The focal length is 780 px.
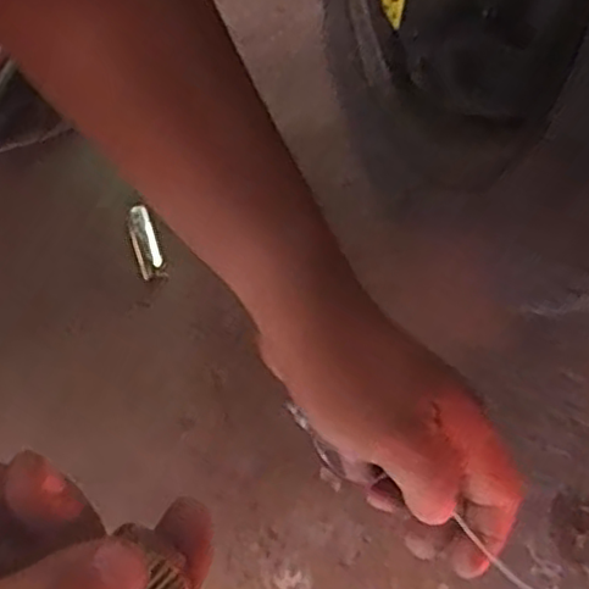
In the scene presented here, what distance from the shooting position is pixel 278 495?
2.273 feet

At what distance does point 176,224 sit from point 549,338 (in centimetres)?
47.7

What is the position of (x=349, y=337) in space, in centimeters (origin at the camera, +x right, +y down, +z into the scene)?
(2.3, 1.9, 33.4)

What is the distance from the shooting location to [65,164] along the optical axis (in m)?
0.864

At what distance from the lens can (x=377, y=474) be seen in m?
0.386

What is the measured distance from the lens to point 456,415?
12.86 inches

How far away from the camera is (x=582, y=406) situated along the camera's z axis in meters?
0.738

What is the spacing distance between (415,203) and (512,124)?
0.132m

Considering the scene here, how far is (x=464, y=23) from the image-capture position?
0.579 meters

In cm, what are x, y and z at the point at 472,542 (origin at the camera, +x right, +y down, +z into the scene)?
(8.4, 11.9, 36.8)

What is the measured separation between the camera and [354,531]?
66.4 cm

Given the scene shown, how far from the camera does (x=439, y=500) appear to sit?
0.337 meters

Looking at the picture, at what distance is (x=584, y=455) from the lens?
0.746 meters

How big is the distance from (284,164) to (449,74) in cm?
30.7

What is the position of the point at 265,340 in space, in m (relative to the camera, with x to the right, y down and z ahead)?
(-0.014, 0.023, 0.360)
